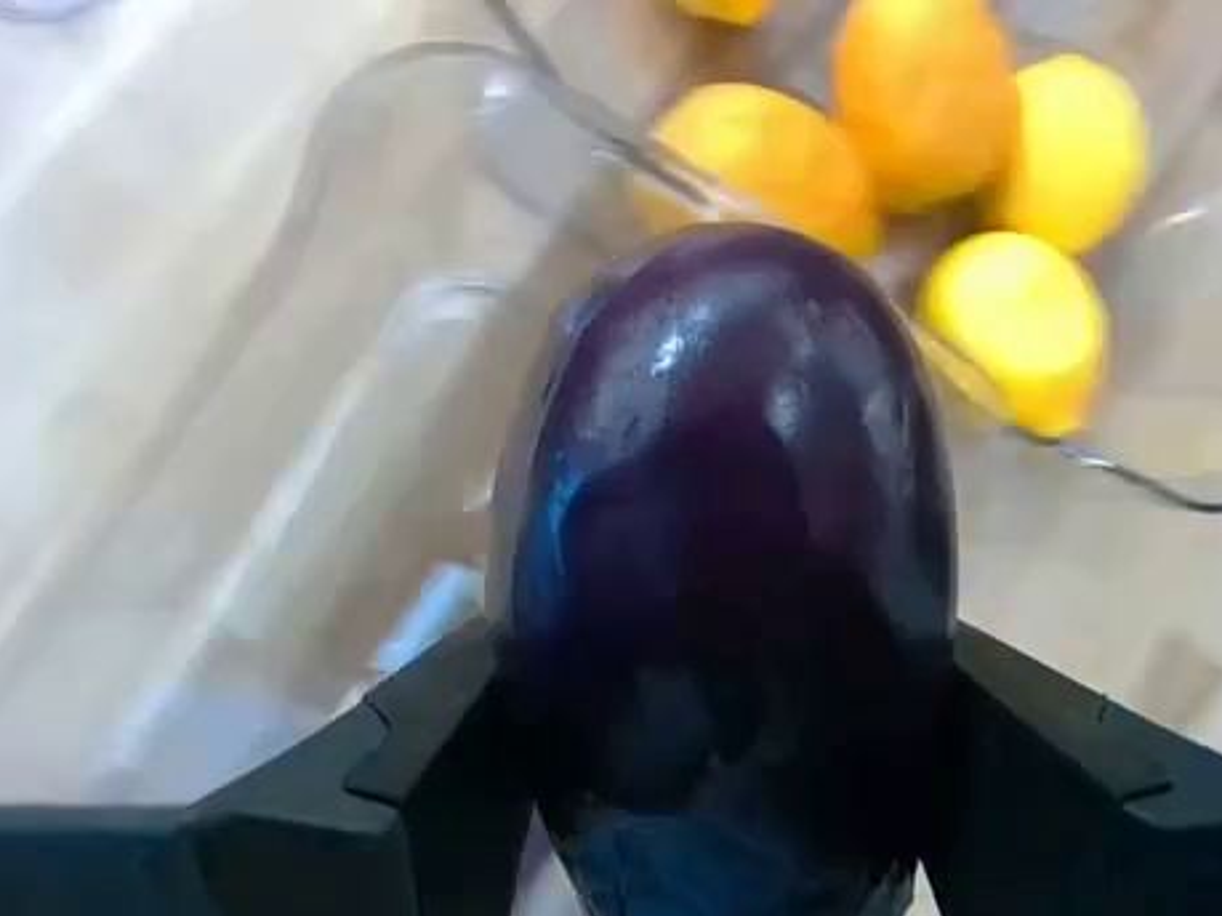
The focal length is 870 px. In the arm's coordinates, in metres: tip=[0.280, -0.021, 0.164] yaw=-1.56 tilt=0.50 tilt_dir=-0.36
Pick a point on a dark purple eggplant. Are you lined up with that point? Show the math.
Dark purple eggplant: pixel (728, 536)
Where the gripper would land: (718, 636)
Gap right in the image ≈ -0.010 m
Gap up in the image ≈ 0.010 m
Image right, in the arm's axes = (cos(yaw), sin(yaw)) = (cos(-1.56), sin(-1.56)) = (0.011, -1.000)
Image up, in the arm's axes = (-sin(yaw), cos(yaw)) = (1.000, 0.011)
Move = gap right * image right + gap up * image up = -0.010 * (0.011, -1.000) + 0.010 * (1.000, 0.011) = (0.010, 0.010) m
Target = tip + move = (0.280, -0.021) + (0.010, 0.010) = (0.290, -0.011) m
Distance to move = sqrt(0.010^2 + 0.010^2) = 0.014 m
Lined up (within 0.02 m)? 0.014 < 0.02, so yes
